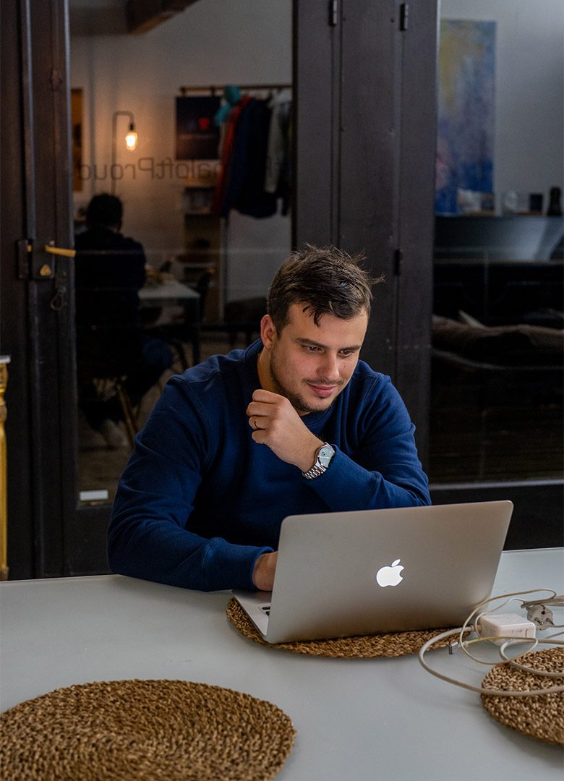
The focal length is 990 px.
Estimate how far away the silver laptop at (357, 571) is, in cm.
127.3
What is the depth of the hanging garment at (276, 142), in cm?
339.1
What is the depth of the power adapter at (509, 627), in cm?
131.0
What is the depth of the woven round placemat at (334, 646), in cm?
127.1
